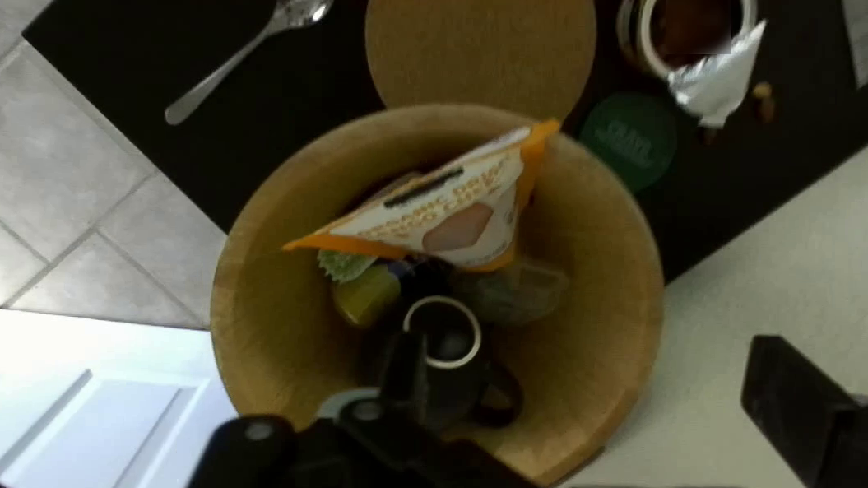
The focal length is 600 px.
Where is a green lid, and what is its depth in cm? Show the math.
Position in the image: (628, 134)
Edge pixels: (601, 103), (668, 168)
Size in the image = sqrt((668 - 601)^2 + (168 - 103)^2) = 93 px
Real size ≈ 8.6 cm
Depth = focal length * real size / size in the image = 600 * 8.6 / 93 = 55.5 cm
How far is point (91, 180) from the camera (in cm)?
125.9
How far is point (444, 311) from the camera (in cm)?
49.5
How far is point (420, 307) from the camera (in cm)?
49.4
